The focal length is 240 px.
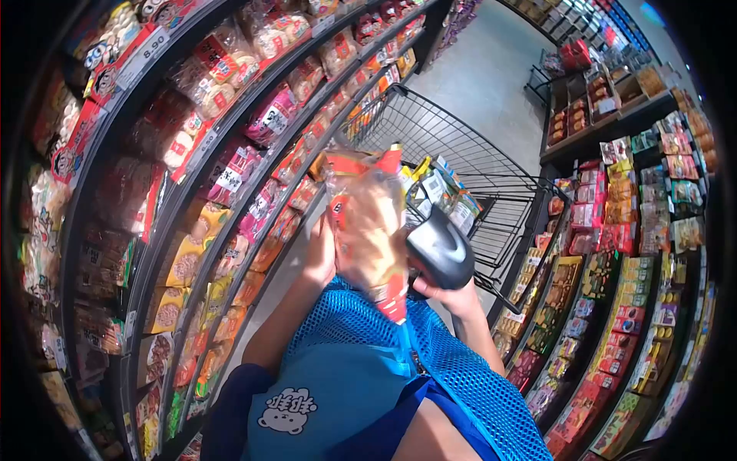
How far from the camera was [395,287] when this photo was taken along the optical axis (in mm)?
289

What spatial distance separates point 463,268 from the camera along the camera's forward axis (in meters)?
0.240

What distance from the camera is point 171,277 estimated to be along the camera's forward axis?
45.5 cm

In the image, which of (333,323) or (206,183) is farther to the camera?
(206,183)

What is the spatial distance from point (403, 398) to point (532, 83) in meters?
2.697

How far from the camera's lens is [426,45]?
129.1 cm

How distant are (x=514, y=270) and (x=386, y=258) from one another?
1.556m

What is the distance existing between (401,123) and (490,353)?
3.157 feet

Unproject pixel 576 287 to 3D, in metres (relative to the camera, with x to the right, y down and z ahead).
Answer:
(1.133, 0.328, 0.847)

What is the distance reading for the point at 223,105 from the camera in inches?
13.81

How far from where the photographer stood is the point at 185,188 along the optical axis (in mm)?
371

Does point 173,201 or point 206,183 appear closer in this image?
point 173,201

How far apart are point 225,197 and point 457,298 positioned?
598 mm

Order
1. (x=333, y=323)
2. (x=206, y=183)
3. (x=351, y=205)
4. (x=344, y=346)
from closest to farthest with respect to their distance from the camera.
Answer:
(x=344, y=346), (x=351, y=205), (x=333, y=323), (x=206, y=183)

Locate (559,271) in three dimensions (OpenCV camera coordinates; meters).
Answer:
(1.151, 0.269, 1.024)

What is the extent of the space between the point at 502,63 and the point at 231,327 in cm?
309.9

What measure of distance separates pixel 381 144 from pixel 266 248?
76.8 cm

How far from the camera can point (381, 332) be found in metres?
0.294

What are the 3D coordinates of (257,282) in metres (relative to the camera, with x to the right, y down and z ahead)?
(-0.589, 0.303, 1.156)

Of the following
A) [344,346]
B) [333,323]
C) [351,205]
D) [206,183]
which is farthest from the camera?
[206,183]

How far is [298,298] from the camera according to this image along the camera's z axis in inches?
14.08

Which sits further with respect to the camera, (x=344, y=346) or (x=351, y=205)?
(x=351, y=205)

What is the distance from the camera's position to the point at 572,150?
3.969ft
